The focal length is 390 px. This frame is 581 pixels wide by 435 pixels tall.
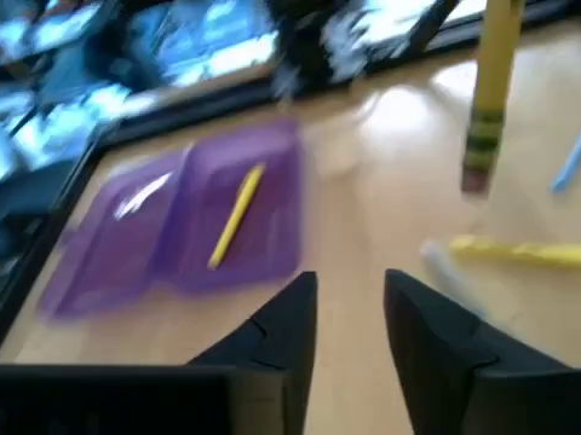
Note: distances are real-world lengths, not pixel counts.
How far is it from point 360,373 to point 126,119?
0.599 meters

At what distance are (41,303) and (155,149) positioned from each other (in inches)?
10.81

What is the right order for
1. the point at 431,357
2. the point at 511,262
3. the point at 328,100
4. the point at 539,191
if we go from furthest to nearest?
1. the point at 328,100
2. the point at 539,191
3. the point at 511,262
4. the point at 431,357

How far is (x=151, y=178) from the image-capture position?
1.801ft

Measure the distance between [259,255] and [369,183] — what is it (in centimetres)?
13.6

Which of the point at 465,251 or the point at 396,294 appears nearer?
the point at 396,294

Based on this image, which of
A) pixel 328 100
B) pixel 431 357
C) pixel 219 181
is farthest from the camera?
pixel 328 100

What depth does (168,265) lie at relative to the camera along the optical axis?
38.7 centimetres

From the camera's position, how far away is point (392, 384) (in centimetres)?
25.9

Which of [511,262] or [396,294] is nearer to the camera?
[396,294]

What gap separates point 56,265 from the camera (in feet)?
1.573

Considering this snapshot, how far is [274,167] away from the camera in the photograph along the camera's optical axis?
1.562ft

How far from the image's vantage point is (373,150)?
1.445 ft

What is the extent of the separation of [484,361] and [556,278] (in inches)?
10.56

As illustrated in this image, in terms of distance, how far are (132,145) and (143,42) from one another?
1.843 meters

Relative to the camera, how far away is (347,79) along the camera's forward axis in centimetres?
55.5

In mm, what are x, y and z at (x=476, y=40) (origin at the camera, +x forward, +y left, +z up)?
(515, -253, 241)

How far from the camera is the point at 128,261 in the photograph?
1.459 feet

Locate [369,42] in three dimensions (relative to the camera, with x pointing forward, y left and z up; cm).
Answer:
(57.6, -11.8, 26.0)

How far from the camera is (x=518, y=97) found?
16.69 inches

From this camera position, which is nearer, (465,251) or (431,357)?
(431,357)

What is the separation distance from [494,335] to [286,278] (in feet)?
0.962

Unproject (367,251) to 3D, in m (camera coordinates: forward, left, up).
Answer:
(0.345, -0.069, -0.031)
